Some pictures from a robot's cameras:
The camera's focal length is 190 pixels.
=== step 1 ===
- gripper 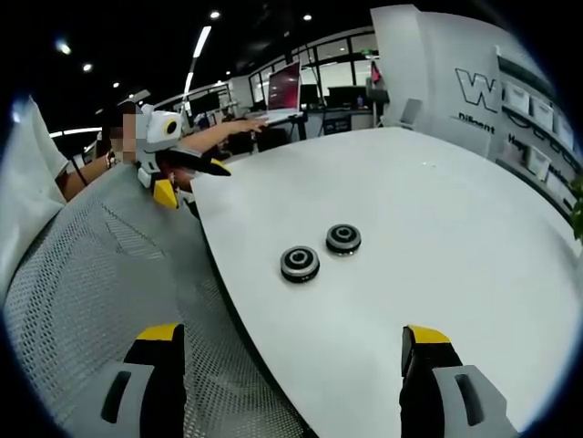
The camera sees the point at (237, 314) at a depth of 193 mm.
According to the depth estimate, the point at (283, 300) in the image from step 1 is 191 mm from the camera.
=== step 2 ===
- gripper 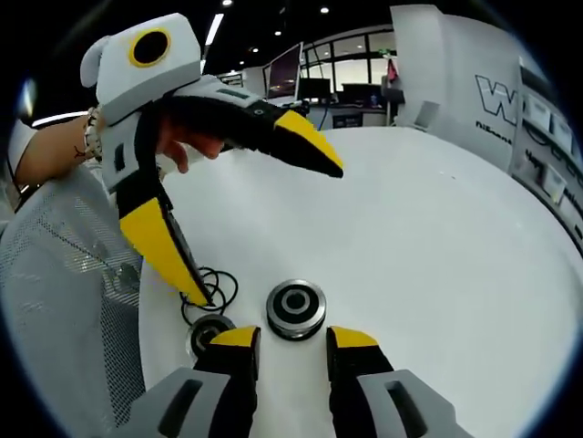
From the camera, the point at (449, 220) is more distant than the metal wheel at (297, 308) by 85 mm.
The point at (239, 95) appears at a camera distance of 100 mm.
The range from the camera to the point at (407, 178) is 298 mm.
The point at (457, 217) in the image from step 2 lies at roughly 210 mm from the camera.
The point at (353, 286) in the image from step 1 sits 193 mm from the camera.
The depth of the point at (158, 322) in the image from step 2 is 131 mm.
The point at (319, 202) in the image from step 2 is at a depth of 252 mm.
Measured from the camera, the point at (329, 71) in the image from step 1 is 2608 mm away.
